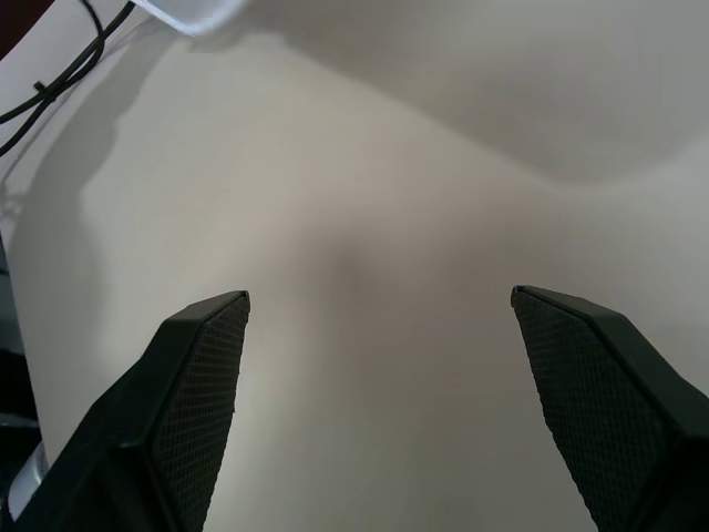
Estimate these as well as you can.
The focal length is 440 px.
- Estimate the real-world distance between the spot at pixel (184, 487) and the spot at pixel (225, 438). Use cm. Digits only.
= 1.9
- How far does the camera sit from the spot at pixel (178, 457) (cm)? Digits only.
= 6.2
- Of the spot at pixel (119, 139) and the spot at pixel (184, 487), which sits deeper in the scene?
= spot at pixel (119, 139)
